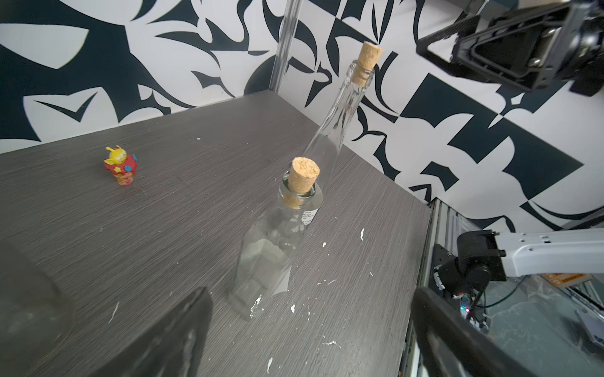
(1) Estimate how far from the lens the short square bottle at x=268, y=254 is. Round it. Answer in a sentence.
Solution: The camera is separated from the short square bottle at x=268, y=254 by 20 centimeters.
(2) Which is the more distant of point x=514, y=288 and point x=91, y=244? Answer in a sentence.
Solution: Given point x=514, y=288 and point x=91, y=244, the farther one from the lens is point x=514, y=288.
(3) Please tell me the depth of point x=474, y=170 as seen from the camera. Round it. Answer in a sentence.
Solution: The depth of point x=474, y=170 is 63 centimeters.
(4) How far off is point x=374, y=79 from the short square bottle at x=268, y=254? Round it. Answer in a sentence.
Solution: The actual distance between the short square bottle at x=268, y=254 and point x=374, y=79 is close to 65 centimeters.
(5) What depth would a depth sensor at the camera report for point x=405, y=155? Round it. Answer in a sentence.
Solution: The depth at point x=405, y=155 is 72 centimeters.
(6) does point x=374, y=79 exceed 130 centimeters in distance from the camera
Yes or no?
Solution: no
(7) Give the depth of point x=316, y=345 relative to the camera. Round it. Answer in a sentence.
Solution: Point x=316, y=345 is at a depth of 33 centimeters.
